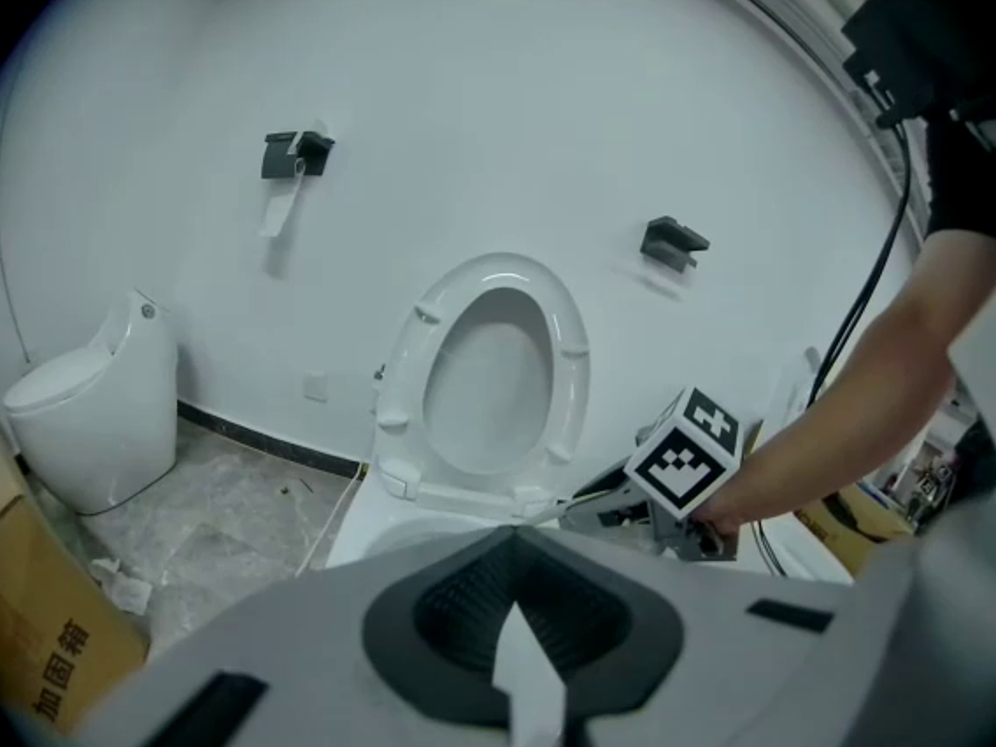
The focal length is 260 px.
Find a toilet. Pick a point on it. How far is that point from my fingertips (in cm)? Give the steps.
Where the fingertips would meet: pixel (536, 519), depth ≈ 11.0 cm
Toilet: pixel (481, 402), depth ≈ 49.2 cm
Forward = object depth - fingertip depth = 49.2 - 11.0 = 38.2 cm
Right of the fingertips ≈ -7.7 cm
Down from the fingertips ≈ -4.4 cm
Distance = sqrt(forward^2 + right^2 + down^2) = sqrt(38.2^2 + (-7.7)^2 + (-4.4)^2) = 39.2 cm
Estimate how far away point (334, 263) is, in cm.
63.6
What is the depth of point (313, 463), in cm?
86.0
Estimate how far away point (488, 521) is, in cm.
45.9
